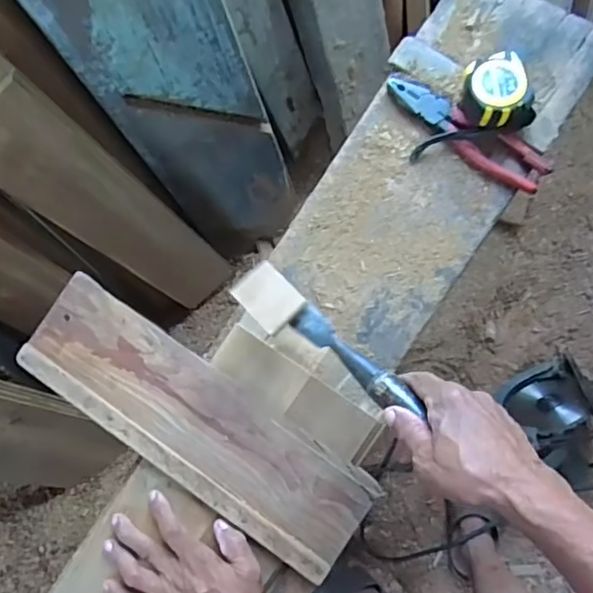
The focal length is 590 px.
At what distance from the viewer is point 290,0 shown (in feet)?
2.912

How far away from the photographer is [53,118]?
67.5 cm

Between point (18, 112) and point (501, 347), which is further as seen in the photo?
point (501, 347)

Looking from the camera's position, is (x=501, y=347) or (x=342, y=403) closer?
(x=342, y=403)

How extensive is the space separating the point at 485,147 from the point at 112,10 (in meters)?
0.433

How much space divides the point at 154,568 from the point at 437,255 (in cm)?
44.0

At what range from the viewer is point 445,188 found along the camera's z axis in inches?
25.69

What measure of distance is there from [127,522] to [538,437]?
737 millimetres

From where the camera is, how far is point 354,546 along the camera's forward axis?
3.903 feet

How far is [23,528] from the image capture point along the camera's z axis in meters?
1.070

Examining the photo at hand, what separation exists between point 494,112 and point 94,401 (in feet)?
1.660

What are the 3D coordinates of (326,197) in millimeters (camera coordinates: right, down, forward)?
(33, -109, 664)

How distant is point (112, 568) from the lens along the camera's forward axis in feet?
1.924

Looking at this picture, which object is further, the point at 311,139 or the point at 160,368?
the point at 311,139

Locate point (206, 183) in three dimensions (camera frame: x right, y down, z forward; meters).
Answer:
(-0.150, -0.185, 0.979)

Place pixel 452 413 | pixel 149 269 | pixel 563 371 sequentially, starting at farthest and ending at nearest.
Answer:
pixel 563 371
pixel 149 269
pixel 452 413

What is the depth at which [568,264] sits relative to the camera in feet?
3.903

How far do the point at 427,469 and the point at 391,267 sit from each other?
265 millimetres

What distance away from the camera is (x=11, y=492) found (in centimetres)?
107.0

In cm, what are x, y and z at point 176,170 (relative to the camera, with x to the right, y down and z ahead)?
(-18.7, -19.5, 92.1)

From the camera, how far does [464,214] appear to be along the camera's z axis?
64.5 cm

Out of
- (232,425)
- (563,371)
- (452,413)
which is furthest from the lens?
(563,371)

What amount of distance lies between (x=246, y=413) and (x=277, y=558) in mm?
150
